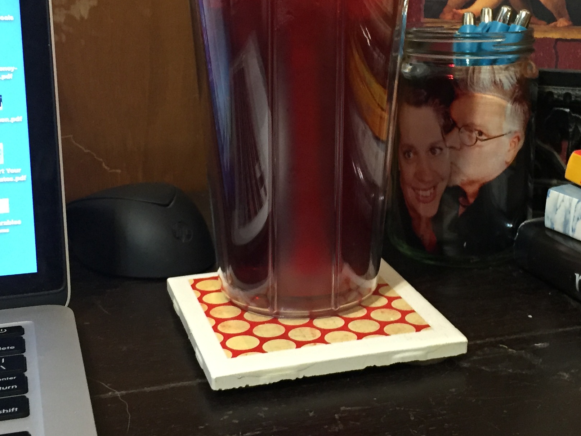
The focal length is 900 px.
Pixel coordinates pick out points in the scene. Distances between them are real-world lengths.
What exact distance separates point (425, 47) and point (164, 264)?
23 centimetres

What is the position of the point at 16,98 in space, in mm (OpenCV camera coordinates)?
(-155, -68, 523)

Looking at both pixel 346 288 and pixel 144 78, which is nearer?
pixel 346 288

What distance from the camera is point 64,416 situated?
425 mm

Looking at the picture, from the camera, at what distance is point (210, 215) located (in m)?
0.68

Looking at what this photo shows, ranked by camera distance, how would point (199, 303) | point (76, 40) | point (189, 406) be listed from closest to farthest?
point (189, 406)
point (199, 303)
point (76, 40)

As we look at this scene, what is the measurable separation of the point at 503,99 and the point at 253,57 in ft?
0.63

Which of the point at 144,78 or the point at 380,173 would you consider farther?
the point at 144,78

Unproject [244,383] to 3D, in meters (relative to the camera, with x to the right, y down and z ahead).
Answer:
(-0.02, 0.09, 0.47)

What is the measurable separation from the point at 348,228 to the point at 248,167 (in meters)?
0.07

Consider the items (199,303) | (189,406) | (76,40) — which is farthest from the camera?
(76,40)

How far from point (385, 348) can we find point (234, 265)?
0.37ft

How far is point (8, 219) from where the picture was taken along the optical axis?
532mm

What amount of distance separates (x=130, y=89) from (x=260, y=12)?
27 cm

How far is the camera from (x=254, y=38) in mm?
491

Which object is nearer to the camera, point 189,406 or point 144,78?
point 189,406

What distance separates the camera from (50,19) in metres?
0.52

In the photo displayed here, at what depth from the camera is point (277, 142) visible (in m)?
0.51

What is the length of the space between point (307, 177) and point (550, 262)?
183mm

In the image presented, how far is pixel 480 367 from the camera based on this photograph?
493 mm

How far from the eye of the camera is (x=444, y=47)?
22.9 inches

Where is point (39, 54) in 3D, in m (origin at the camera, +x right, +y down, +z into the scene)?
(-0.14, -0.09, 0.52)

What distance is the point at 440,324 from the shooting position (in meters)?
0.51
